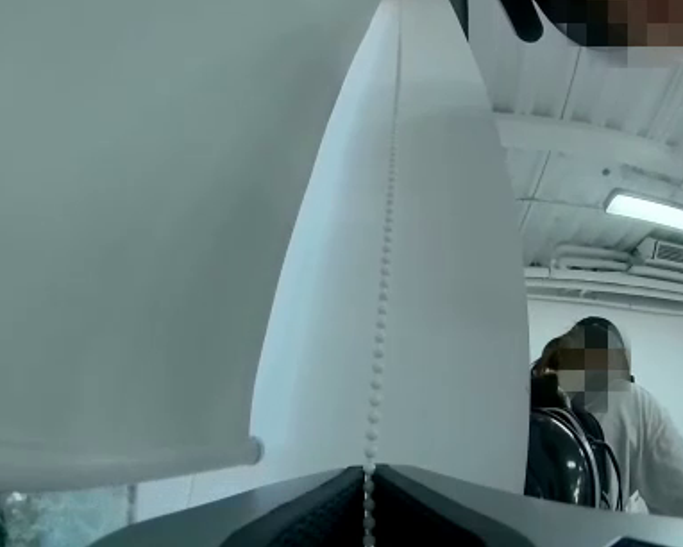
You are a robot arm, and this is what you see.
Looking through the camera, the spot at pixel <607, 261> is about 1.83 m away.
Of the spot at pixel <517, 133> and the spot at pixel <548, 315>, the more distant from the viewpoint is the spot at pixel <548, 315>.
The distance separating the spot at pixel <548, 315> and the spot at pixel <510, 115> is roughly 1.81 m.
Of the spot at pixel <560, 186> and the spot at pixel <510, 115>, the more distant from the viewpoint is the spot at pixel <560, 186>.
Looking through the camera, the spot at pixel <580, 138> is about 1.21 m away.
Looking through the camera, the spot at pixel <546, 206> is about 1.78 m away.
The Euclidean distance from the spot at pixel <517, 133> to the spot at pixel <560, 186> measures 0.65 m.
